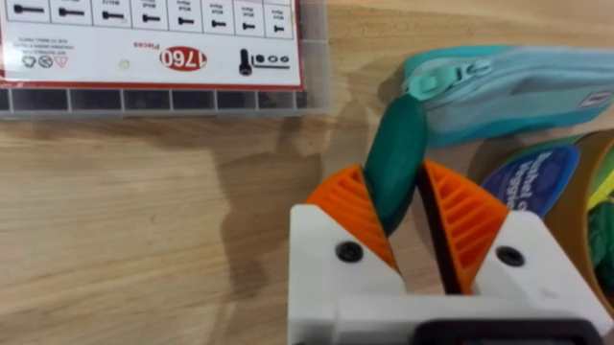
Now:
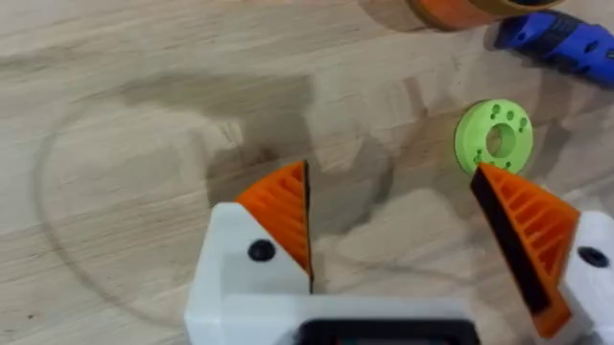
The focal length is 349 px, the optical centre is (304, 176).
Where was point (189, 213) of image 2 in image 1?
out of view
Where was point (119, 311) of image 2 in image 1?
out of view
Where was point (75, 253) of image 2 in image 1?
out of view
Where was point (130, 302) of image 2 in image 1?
out of view
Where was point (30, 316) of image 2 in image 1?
out of view
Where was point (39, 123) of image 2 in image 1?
out of view
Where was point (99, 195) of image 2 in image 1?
out of view
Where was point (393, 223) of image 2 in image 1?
out of view
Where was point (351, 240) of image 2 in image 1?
out of view
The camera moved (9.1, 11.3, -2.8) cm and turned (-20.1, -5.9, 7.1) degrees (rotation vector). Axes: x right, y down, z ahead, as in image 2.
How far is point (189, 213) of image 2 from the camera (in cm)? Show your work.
Match in image 1: out of view, so can't triangulate
Estimated depth ≈ 32.2 cm
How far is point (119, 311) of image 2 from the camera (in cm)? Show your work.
Match in image 1: out of view, so can't triangulate
Estimated depth ≈ 33.0 cm
